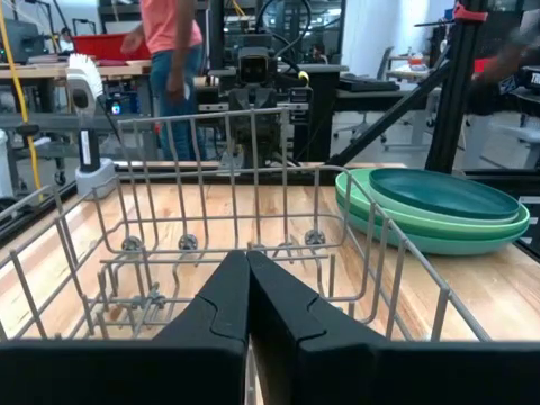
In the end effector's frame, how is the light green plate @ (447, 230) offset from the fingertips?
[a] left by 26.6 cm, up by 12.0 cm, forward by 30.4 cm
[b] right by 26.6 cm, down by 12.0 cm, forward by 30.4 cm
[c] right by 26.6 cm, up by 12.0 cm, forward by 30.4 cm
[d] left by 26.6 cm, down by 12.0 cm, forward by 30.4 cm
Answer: b
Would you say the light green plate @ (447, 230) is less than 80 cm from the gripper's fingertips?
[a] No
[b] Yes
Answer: b
